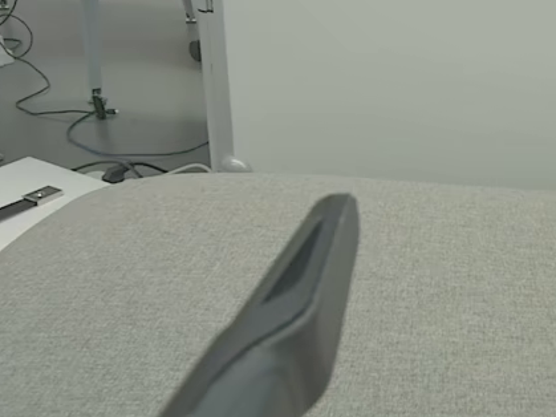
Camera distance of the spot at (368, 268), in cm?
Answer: The spot at (368, 268) sits about 38 cm away.
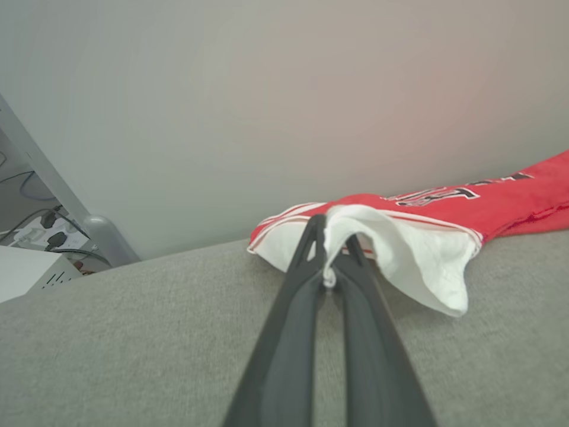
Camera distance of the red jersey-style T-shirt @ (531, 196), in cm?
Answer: The red jersey-style T-shirt @ (531, 196) sits about 19 cm away.
